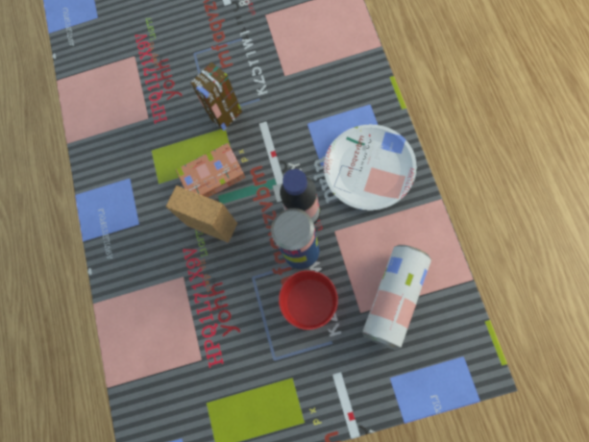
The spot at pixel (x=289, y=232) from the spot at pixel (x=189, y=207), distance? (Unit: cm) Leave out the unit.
15.1
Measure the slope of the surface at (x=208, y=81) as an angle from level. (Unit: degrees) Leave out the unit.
0
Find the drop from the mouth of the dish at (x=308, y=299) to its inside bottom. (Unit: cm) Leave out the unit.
3.1
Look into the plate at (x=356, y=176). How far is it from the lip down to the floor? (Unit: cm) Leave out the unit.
0.9
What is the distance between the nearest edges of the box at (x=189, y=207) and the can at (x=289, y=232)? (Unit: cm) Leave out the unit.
8.0
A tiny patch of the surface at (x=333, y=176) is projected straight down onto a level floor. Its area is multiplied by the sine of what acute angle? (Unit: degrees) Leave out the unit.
63
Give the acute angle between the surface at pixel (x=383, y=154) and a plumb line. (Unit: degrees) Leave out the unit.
90
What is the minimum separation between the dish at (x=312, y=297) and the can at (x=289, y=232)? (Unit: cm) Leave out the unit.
0.9
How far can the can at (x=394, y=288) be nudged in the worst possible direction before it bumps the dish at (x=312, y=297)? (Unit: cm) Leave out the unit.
4.3
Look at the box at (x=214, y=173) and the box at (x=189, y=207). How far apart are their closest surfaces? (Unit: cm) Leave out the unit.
0.5
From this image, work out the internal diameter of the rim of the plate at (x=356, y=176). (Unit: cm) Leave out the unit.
12.6
